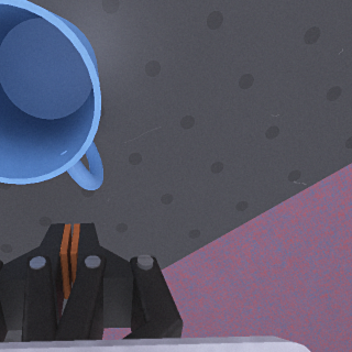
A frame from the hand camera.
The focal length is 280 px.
- What's the camera's distance to the mug at [9, 91]? I need it in cm. Tell me briefly.
- 19.9 cm or so.
- How far is the point at [222, 97] from me, looking through this camera? I need it in cm. Tell me briefly.
- That's 25.8 cm.
- Compute the depth of the point at [32, 44] in camera coordinates. I need it in cm. Tell me briefly.
- Approximately 19.0 cm.
- How far away does the point at [27, 38] sit from the point where this was shot? I need it in cm. Tell me briefly.
- The camera is 18.7 cm from the point at [27, 38].
